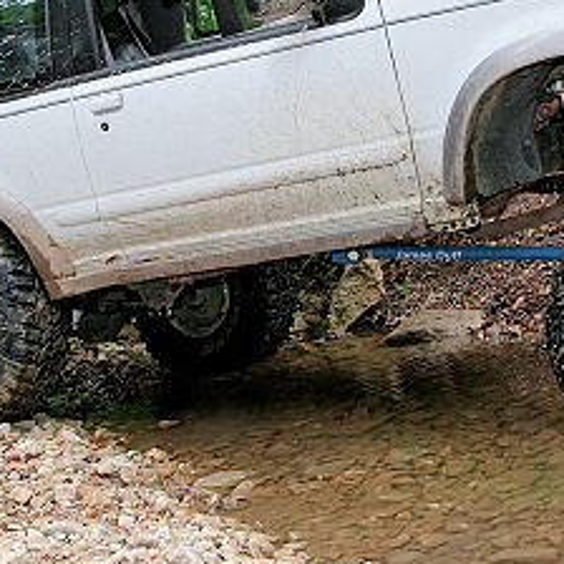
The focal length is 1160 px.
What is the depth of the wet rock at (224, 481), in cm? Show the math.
Edges: (193, 483), (247, 479)
Real span ≈ 21.3 cm
Span in pixels = sqrt((247 - 193)^2 + (483 - 479)^2) = 54 px
Depth = focal length * real span / span in pixels = 1160 * 21.3 / 54 = 457.6 cm
